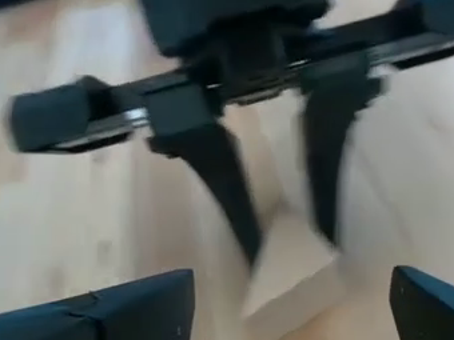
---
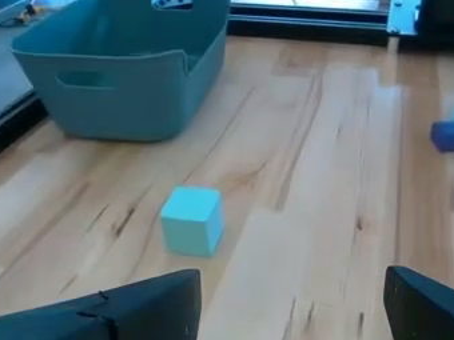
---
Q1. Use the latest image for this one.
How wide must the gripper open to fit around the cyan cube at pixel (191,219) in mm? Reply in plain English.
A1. Around 38 mm across.

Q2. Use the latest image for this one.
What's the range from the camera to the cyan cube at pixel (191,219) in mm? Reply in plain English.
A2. 249 mm.

